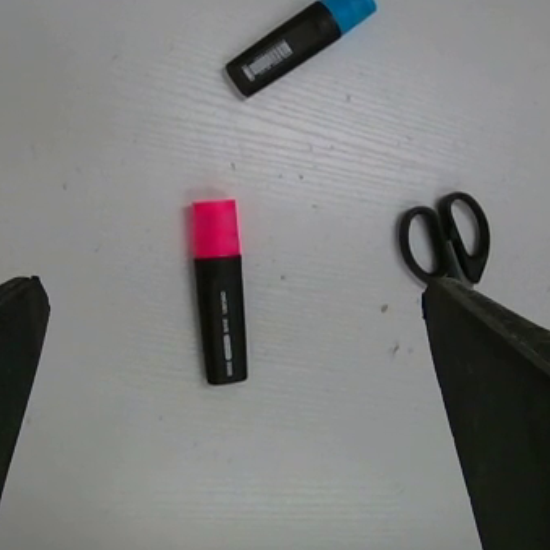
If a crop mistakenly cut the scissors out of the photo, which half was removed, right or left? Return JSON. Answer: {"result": "right"}
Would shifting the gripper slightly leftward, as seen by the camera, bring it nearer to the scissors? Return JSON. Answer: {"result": "no"}
